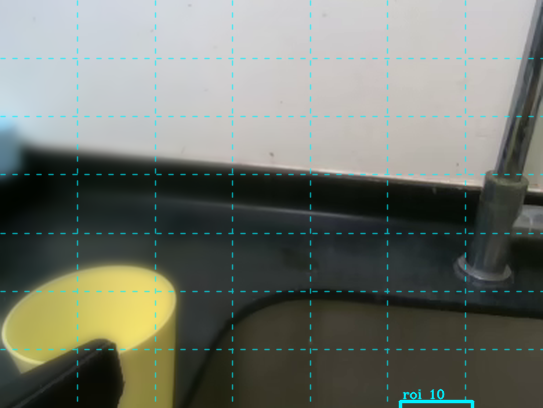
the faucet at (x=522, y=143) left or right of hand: right
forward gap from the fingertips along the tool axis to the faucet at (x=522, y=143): 28.9 centimeters
